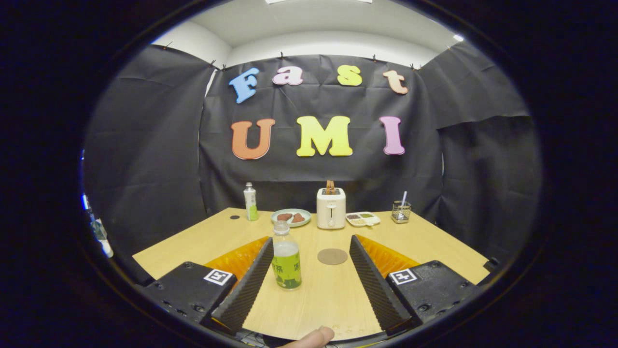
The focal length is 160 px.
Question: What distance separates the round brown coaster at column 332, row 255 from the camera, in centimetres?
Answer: 41.1 centimetres

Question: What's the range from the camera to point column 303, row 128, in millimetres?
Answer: 945 millimetres

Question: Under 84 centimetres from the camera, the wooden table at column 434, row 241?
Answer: Yep

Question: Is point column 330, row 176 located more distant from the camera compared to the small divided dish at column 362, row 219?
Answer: Yep

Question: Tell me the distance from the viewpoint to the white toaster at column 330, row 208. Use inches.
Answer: 24.3 inches

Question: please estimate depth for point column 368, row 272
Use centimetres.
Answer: 8.8 centimetres

